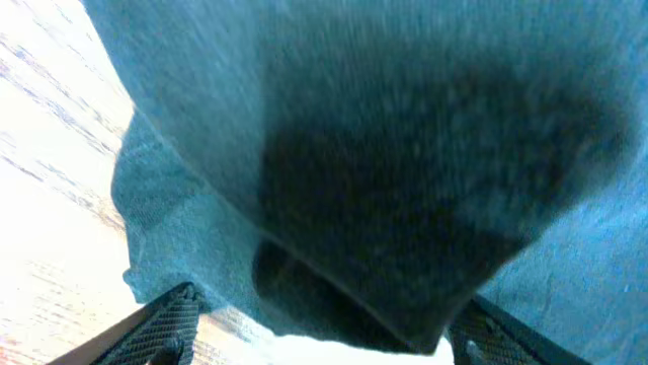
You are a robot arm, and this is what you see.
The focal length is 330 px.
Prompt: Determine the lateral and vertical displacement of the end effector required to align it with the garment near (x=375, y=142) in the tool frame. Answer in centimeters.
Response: It's 1.8 centimeters right and 3.6 centimeters up.

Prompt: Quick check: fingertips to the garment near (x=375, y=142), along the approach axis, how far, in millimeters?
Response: Approximately 33 millimeters.

